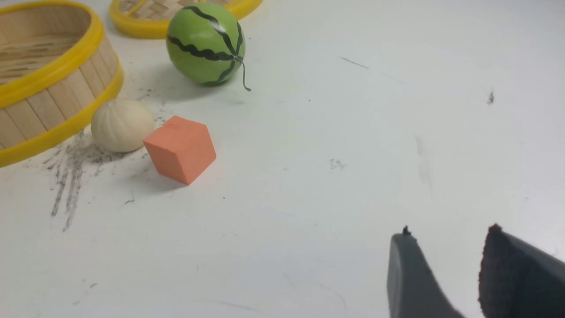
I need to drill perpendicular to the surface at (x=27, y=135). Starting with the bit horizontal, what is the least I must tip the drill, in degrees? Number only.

3

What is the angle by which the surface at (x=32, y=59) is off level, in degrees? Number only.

2

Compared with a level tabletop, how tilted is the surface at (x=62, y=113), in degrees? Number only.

87

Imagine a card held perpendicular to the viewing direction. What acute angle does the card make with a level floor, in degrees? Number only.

48

